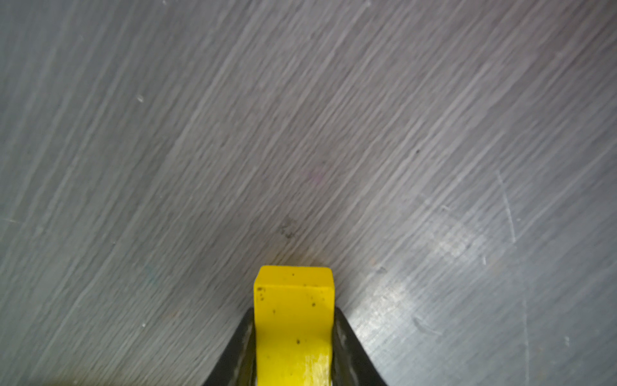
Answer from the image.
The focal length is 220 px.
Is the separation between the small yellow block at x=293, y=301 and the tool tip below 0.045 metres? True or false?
True.
